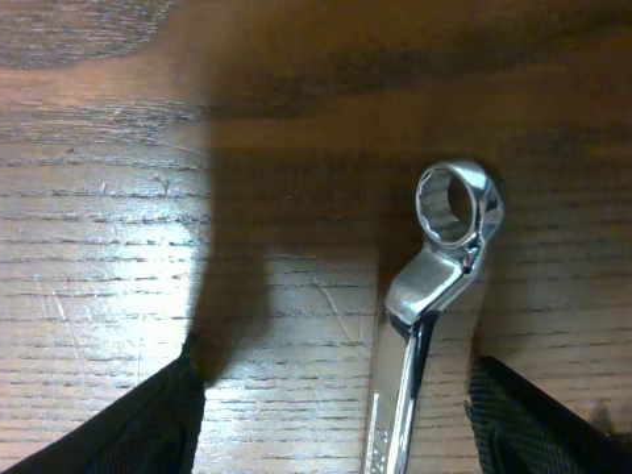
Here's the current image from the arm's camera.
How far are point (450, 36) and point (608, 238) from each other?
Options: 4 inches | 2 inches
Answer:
2 inches
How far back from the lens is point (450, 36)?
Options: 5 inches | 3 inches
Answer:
3 inches
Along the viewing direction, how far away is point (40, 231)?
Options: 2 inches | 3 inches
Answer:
3 inches
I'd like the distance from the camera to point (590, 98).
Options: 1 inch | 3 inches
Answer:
3 inches
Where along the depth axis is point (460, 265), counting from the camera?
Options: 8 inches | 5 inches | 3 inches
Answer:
3 inches
